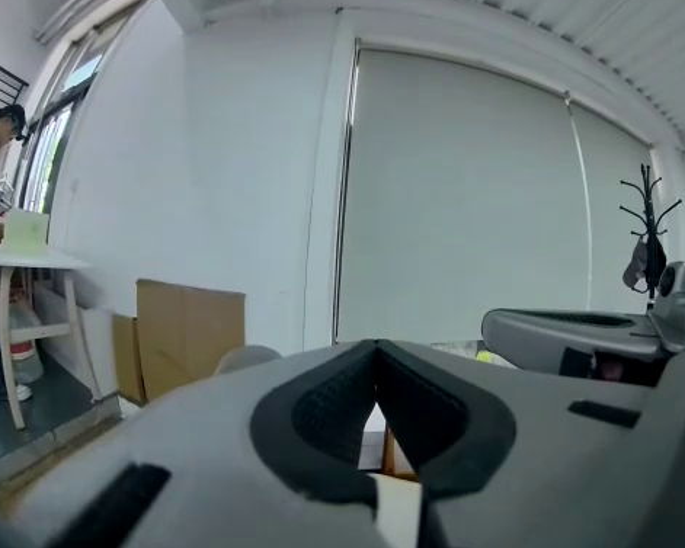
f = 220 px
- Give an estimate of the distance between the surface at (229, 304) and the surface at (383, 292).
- 715 mm
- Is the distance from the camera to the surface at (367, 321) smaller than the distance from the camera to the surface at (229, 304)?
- no
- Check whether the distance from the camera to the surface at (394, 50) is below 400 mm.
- no
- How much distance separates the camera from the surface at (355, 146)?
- 1034 mm
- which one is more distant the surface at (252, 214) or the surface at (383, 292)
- the surface at (383, 292)
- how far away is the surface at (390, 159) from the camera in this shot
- 1028 mm
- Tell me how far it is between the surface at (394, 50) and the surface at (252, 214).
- 1368 mm
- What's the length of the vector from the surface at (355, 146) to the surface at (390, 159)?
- 202 mm
